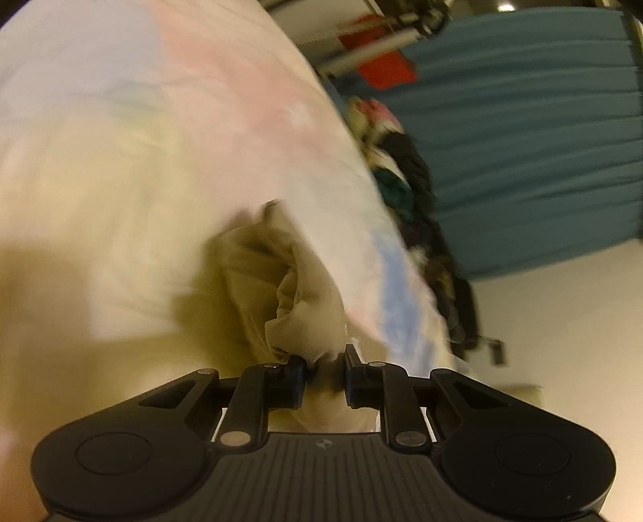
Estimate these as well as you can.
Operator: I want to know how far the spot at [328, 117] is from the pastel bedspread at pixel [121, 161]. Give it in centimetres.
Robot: 44.0
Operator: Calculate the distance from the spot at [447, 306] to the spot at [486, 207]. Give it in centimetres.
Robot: 75.8
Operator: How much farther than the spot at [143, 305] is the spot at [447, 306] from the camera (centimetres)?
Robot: 118.9
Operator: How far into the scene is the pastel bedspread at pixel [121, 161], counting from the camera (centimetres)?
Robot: 16.3
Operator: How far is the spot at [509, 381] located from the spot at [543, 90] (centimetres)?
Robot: 164.7
